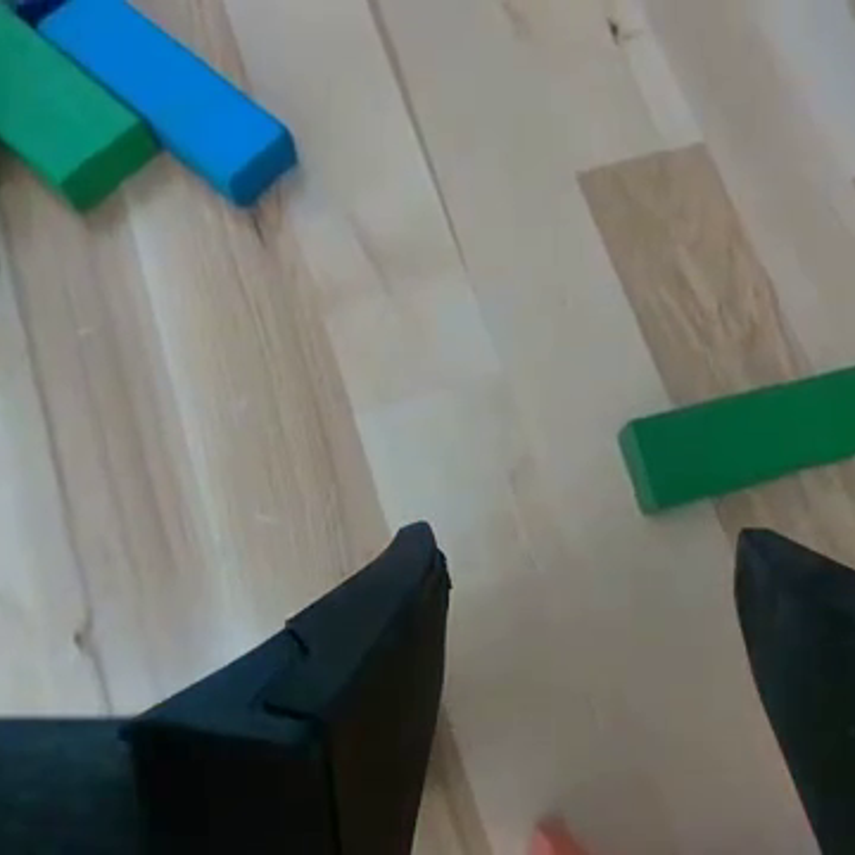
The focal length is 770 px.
Which side would I find the green bar seen at (x=756, y=440) on relative to my fingers, left or right? right
What's the approach distance from the fingertips to the green bar seen at (x=756, y=440)? Round it. 10 cm
